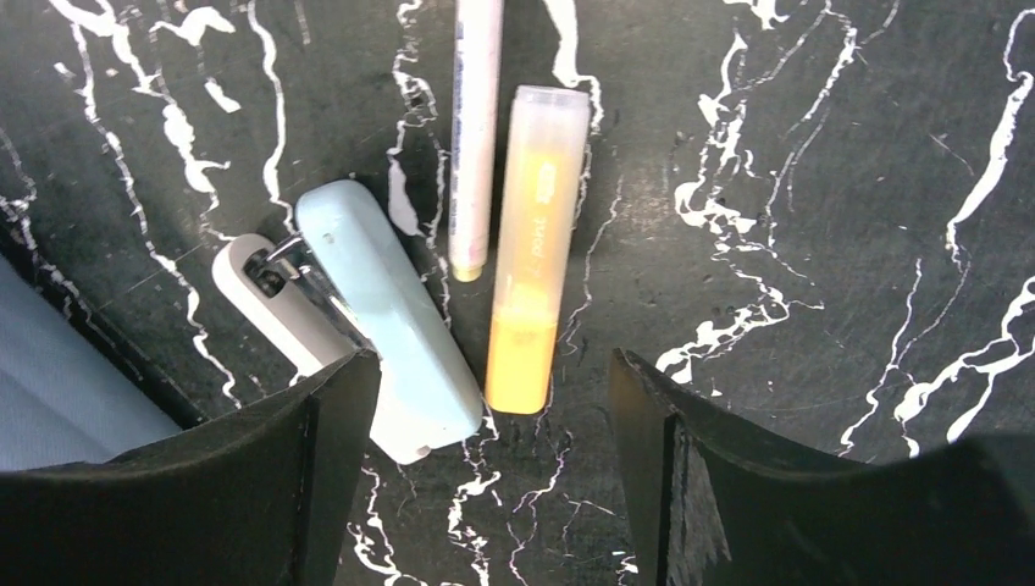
- How much jaw opening does the yellow highlighter require? Round it.
- 1 inch
- depth from camera for the yellow highlighter
A. 12 inches
B. 6 inches
- B.
